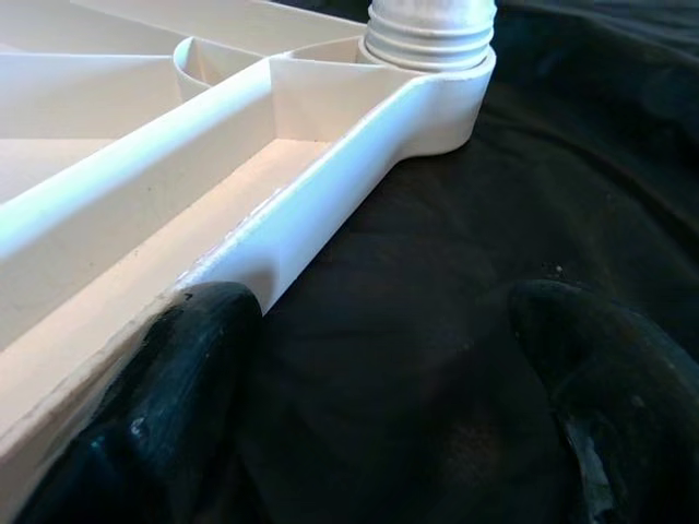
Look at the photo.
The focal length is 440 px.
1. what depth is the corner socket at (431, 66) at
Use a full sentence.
The corner socket at (431, 66) appears at a camera distance of 15.8 centimeters.
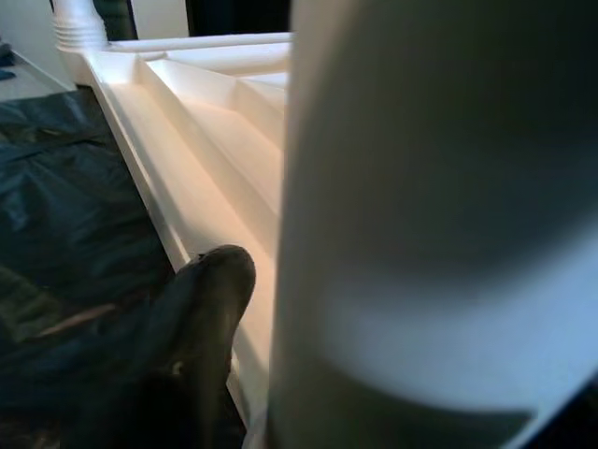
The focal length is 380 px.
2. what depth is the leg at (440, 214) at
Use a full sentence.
The leg at (440, 214) appears at a camera distance of 6.5 centimeters.
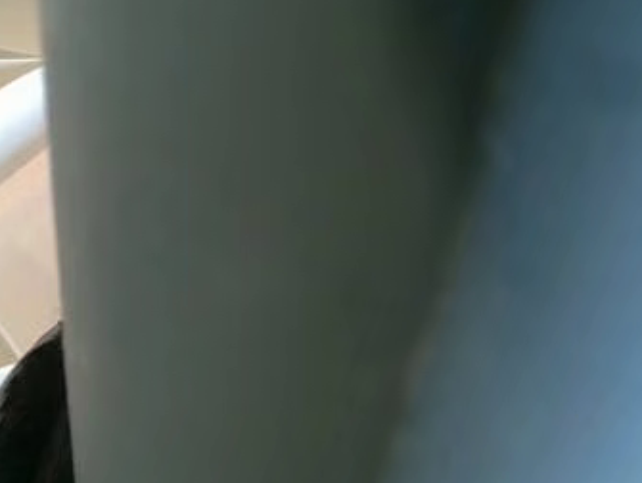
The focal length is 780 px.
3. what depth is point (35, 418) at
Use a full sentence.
Point (35, 418) appears at a camera distance of 6.4 centimeters.
